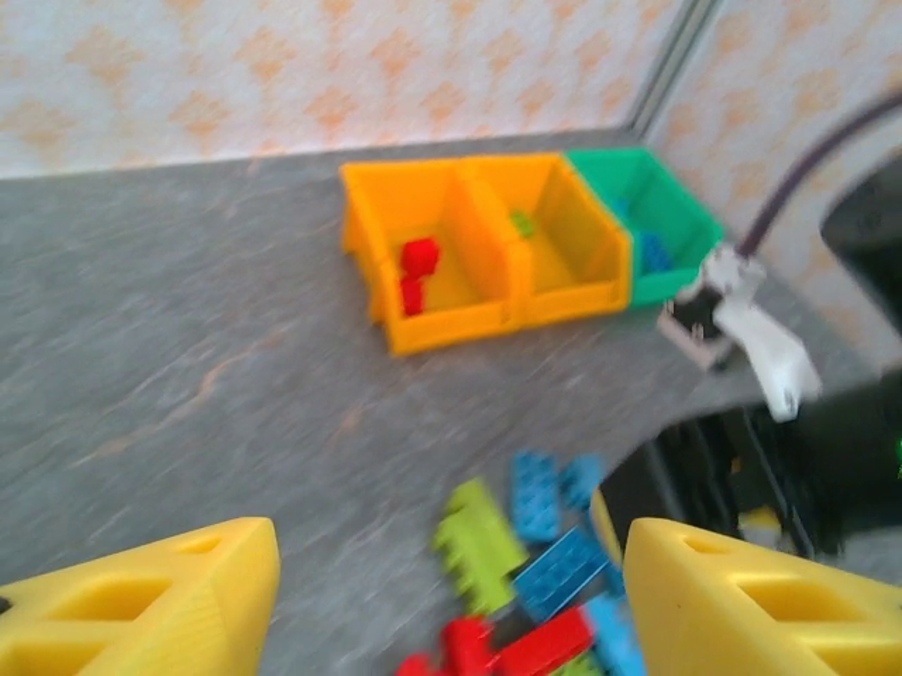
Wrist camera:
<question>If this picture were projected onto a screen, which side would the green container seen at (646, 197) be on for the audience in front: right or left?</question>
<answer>right</answer>
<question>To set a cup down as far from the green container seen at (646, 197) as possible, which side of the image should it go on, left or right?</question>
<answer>left</answer>
